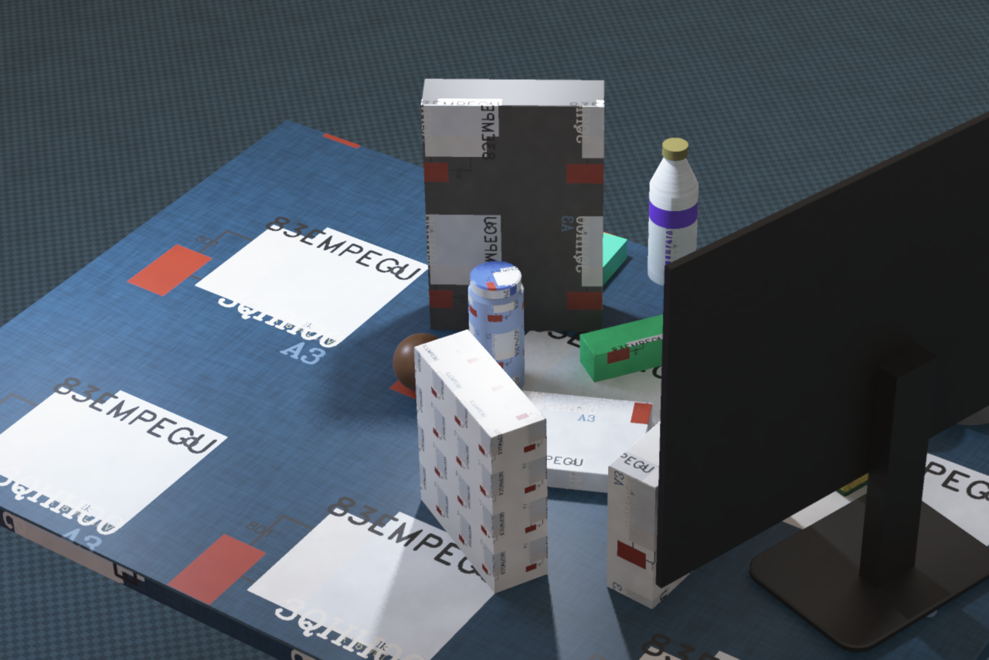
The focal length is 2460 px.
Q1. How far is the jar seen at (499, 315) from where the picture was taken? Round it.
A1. Approximately 2.7 m

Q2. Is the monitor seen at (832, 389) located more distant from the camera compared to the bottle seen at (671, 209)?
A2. No

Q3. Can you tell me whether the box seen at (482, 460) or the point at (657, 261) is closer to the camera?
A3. The box seen at (482, 460)

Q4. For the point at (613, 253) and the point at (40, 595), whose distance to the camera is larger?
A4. The point at (40, 595)

